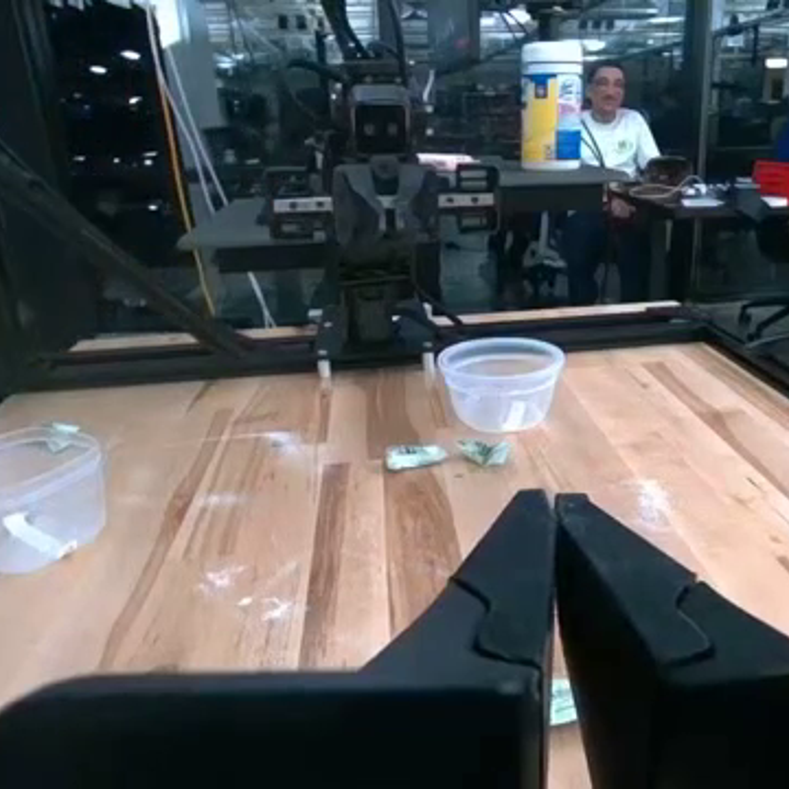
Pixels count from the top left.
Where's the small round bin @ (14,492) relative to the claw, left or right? left
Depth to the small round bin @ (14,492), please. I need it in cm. 39.2 cm
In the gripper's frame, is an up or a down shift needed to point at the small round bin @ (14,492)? down
